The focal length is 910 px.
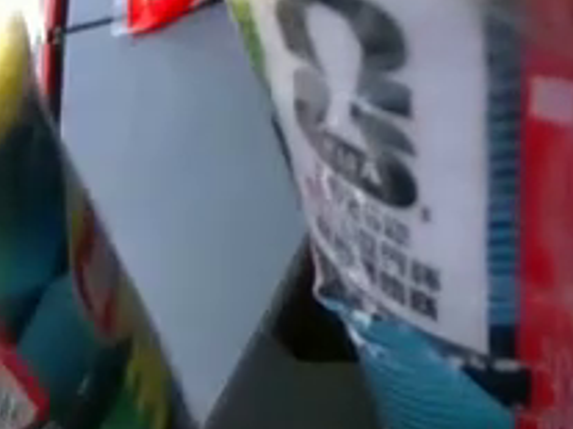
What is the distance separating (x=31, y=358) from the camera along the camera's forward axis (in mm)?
172

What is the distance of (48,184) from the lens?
16.4 cm

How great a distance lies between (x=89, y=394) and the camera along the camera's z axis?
186 millimetres

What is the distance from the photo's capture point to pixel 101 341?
7.36 inches

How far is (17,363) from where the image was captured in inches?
6.71

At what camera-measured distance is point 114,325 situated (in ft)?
0.626

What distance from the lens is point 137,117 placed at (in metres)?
0.508

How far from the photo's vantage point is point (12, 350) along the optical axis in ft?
0.550

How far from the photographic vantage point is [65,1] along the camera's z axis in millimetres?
615
